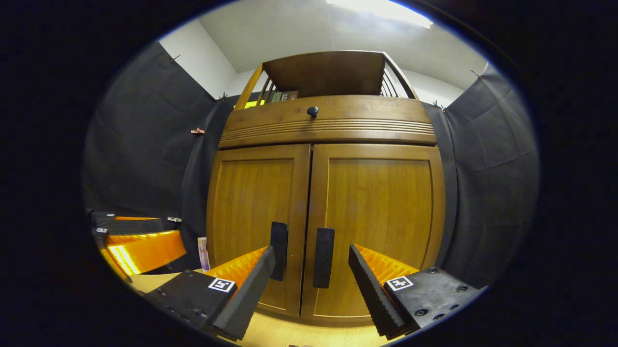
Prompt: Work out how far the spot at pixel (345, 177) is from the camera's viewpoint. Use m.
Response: roughly 0.282 m

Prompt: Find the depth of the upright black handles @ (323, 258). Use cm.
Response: roughly 22.9 cm

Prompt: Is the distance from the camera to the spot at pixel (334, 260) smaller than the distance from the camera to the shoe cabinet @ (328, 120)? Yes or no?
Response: yes

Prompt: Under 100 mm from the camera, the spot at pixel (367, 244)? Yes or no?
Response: no

